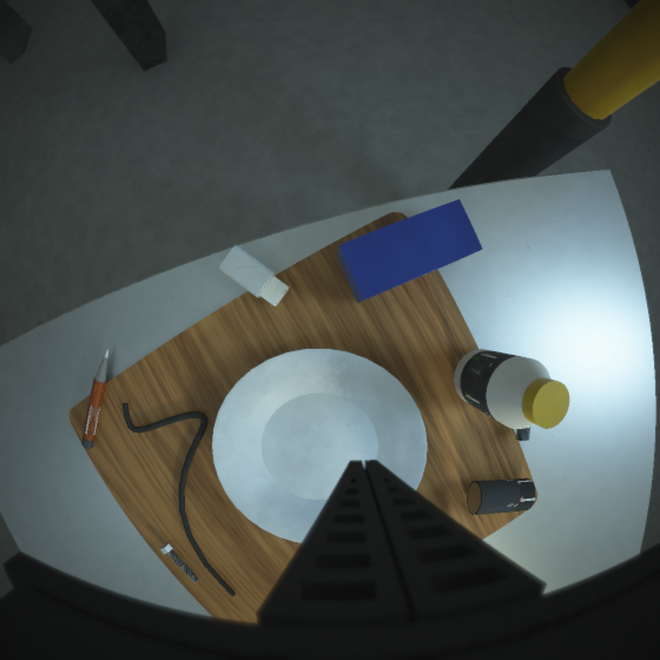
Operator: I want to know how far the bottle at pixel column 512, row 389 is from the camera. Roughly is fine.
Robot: About 20 cm
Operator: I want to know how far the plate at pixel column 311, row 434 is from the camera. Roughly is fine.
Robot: About 28 cm
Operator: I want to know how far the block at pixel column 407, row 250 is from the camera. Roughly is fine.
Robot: About 23 cm
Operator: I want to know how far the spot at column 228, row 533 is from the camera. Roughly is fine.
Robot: About 29 cm
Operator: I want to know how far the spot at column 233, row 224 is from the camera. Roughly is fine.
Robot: About 101 cm
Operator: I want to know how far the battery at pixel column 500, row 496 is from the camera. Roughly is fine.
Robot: About 26 cm
